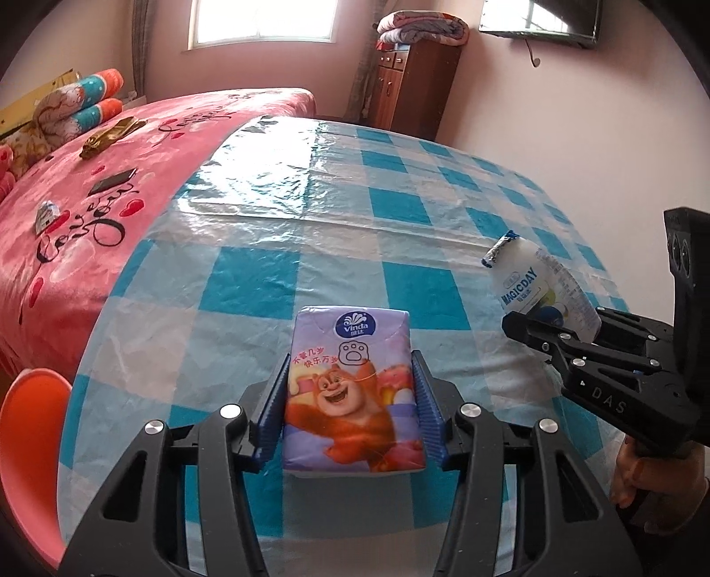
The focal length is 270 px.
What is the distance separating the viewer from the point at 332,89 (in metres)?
2.051

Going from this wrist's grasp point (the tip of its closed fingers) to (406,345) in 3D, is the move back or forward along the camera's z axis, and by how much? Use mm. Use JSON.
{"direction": "back", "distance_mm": 18}

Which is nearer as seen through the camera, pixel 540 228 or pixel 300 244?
pixel 300 244

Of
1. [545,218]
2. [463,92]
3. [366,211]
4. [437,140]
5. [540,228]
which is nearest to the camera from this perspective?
[366,211]

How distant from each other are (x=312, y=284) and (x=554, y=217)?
1.424ft

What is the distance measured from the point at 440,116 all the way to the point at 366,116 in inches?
39.57

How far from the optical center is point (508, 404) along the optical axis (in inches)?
5.23

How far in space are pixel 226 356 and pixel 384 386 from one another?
0.080 metres

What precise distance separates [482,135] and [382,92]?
99.0 cm

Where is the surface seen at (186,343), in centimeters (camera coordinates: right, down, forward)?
(-8.7, 2.8, 12.3)

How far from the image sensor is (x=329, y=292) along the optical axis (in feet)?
0.538

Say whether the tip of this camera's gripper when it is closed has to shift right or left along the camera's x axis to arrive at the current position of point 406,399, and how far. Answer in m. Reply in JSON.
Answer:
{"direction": "right", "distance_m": 0.021}

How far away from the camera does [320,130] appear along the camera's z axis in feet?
1.205

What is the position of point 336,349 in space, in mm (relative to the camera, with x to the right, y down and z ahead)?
(-6, 24, 108)

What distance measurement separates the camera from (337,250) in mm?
190

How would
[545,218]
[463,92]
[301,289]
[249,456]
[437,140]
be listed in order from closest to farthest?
[249,456] → [301,289] → [545,218] → [463,92] → [437,140]

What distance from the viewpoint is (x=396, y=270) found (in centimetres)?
18.9

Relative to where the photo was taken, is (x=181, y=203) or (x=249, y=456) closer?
(x=249, y=456)

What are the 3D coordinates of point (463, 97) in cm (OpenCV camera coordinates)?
(61.0, -103.8, 110.6)

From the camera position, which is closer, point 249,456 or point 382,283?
point 249,456

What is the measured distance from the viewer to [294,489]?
0.295 ft

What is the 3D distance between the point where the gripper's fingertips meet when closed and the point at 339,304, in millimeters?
40

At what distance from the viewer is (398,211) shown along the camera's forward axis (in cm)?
24.2

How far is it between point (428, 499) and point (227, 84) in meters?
2.965

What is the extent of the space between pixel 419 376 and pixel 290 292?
91 mm

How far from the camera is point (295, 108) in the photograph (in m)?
0.934

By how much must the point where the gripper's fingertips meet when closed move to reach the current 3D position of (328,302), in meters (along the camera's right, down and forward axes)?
(-0.013, -0.027, 0.028)
